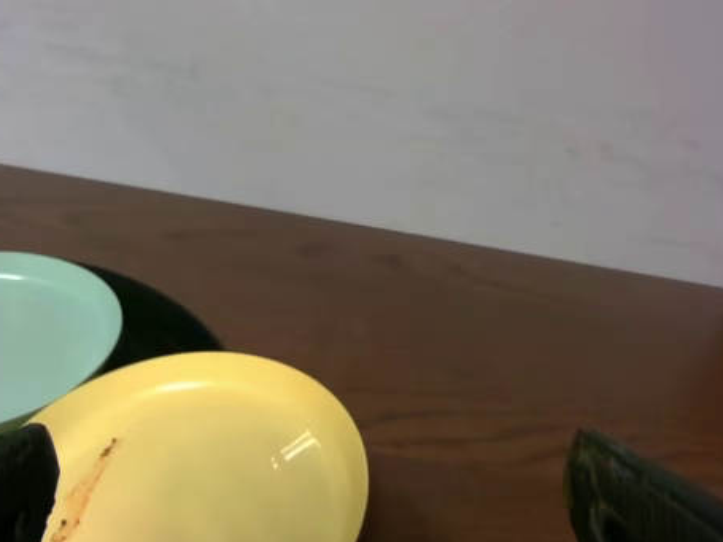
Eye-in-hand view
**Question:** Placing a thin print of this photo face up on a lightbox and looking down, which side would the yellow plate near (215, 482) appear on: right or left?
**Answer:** Left

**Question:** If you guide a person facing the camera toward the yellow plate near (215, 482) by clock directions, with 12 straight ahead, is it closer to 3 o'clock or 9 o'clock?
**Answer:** 3 o'clock

